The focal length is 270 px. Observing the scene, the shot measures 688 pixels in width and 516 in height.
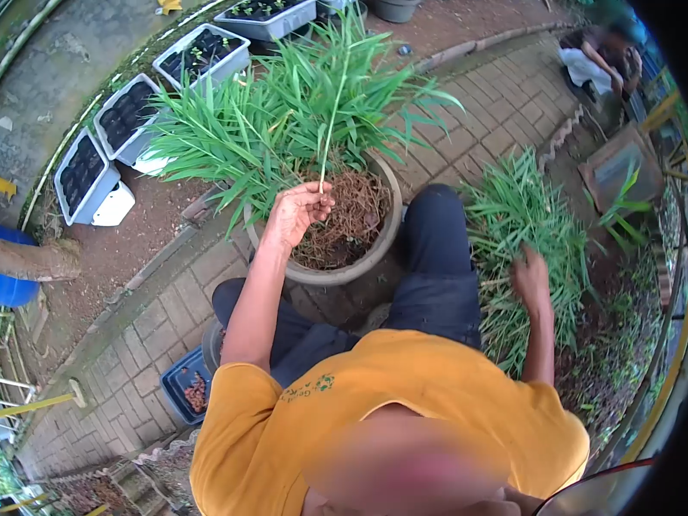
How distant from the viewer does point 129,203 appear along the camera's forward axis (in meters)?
0.828

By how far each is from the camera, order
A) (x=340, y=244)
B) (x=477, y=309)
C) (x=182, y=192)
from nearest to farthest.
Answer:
(x=477, y=309) < (x=340, y=244) < (x=182, y=192)

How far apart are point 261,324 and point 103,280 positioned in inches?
43.20

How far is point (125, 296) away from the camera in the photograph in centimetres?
88.6

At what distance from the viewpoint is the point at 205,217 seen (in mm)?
936

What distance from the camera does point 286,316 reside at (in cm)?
48.9

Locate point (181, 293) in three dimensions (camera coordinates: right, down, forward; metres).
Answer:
(-0.647, 0.149, 0.912)

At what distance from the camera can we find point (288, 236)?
40.9cm

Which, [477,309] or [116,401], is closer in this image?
[477,309]

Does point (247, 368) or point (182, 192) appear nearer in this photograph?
point (247, 368)

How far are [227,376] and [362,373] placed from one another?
7.47 inches

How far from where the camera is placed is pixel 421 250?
482 millimetres

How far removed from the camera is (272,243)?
402 millimetres

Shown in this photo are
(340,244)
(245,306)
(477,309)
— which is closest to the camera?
(245,306)

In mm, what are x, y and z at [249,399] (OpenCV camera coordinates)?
(-103, 165, 259)

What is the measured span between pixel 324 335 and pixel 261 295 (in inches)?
6.66

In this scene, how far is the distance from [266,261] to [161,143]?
0.396 meters

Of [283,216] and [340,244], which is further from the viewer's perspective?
[340,244]

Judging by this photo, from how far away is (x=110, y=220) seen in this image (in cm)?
78.0

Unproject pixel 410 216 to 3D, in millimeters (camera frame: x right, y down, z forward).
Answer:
(140, -85, 533)

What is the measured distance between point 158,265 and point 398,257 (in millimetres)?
965

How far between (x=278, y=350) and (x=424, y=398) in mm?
324

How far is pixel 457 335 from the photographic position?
0.451 meters
